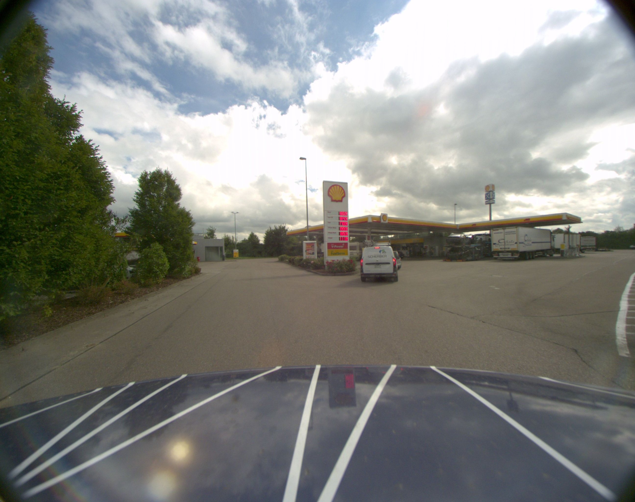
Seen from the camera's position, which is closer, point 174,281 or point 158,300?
point 158,300

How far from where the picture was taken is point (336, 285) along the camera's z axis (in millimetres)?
11274

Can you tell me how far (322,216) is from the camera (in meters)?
17.2

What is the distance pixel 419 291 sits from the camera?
8848 millimetres

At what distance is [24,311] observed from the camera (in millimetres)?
3191

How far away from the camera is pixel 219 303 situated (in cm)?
752

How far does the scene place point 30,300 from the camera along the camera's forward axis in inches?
126

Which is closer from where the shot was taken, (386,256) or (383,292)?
(383,292)

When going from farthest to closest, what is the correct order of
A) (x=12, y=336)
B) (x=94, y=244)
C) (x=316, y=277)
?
(x=316, y=277)
(x=94, y=244)
(x=12, y=336)

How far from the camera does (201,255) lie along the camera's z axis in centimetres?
4311

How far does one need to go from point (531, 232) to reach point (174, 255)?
124ft

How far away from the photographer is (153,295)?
27.5 feet

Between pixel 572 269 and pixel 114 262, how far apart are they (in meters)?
25.3

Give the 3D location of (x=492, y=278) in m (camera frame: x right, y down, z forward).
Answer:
(9.44, 1.35, 12.11)

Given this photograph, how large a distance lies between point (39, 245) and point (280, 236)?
212 ft

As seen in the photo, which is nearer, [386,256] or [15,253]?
[15,253]

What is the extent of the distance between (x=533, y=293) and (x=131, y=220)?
17.7 metres

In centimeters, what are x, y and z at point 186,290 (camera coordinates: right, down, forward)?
(-601, 167, 1014)

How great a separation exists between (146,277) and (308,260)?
42.6ft

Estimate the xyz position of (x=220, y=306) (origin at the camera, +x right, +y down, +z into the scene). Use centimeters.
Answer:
(-316, 169, 718)

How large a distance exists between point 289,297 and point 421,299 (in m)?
4.65

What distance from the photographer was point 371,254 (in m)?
11.0

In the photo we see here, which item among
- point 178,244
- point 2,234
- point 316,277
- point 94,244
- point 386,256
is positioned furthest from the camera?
point 316,277
